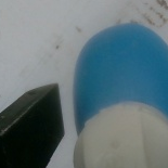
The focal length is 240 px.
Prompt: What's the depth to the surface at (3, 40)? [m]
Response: Close to 0.302 m.

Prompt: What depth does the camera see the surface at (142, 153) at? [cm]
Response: That's 5.9 cm.

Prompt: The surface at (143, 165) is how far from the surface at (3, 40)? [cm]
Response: roughly 27.5 cm

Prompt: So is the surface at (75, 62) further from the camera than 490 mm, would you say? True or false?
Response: false

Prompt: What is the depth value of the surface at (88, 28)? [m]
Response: I'd say 0.265 m.

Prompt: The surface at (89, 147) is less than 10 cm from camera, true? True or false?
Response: true

